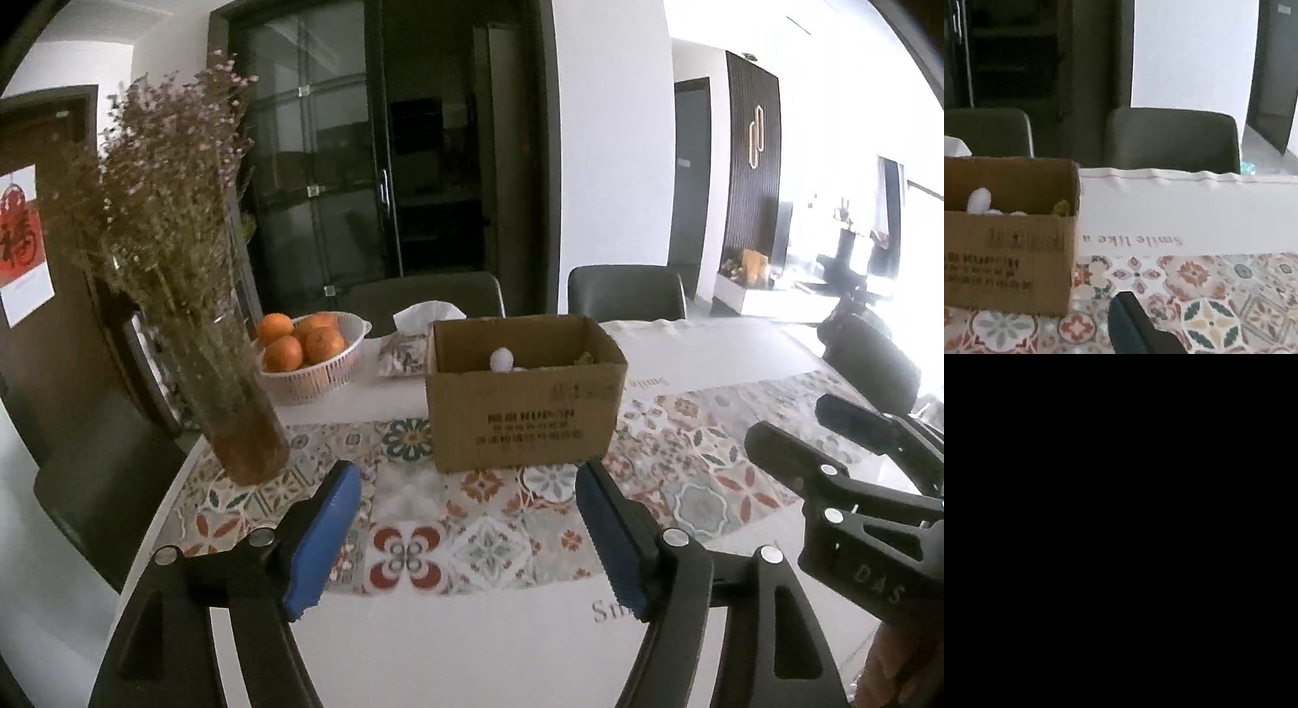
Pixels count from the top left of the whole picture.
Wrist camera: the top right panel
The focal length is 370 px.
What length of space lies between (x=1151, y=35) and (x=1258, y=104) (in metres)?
2.452

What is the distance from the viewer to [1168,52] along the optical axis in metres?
1.535

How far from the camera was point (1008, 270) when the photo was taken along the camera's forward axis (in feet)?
1.273

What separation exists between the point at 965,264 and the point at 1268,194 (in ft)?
2.236

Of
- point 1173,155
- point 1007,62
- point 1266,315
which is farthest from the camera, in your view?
point 1007,62

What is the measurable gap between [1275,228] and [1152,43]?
106.5cm

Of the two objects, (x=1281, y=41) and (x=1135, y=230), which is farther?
(x=1281, y=41)

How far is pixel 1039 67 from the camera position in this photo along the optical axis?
170.9cm

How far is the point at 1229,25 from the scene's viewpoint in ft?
4.989

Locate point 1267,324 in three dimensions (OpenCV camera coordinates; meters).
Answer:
(0.222, 0.196, 0.464)

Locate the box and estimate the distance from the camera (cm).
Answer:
(980, 258), 37.7 cm

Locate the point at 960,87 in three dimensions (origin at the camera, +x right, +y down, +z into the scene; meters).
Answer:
(-0.725, -0.432, 1.549)

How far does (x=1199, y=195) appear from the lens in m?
0.762

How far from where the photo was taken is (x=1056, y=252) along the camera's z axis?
1.249 ft

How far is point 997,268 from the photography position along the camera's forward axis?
38.6 centimetres

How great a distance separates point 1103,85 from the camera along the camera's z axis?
1789 millimetres

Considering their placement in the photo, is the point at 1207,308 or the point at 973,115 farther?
the point at 973,115

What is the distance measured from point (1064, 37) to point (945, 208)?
1.360 m
